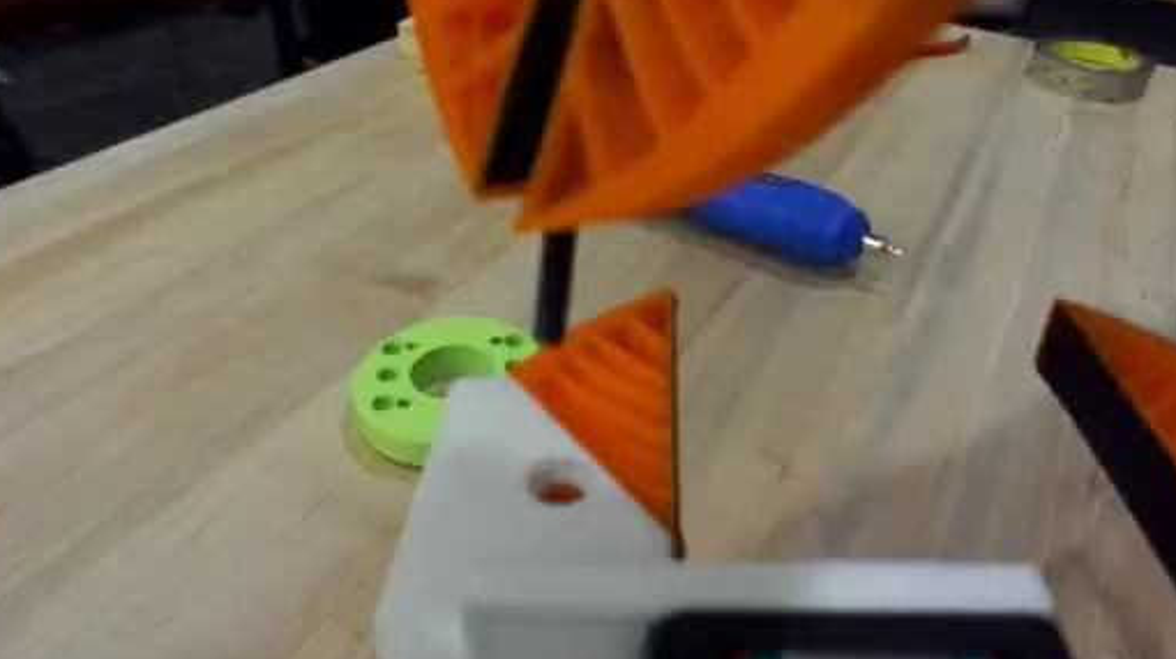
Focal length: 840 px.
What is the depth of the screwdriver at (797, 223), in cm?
49.7
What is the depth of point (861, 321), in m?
0.471
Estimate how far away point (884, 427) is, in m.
0.402
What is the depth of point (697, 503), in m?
0.359
